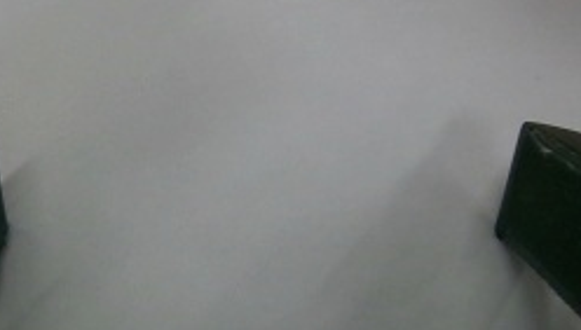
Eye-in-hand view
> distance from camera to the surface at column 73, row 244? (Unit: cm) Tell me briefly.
It's 8.9 cm away.
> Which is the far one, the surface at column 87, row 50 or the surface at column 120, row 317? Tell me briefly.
The surface at column 87, row 50 is the farther one.
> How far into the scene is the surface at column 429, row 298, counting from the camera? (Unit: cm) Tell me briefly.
About 9.6 cm.
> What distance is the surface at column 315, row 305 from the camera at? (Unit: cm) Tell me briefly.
9.1 cm, roughly.
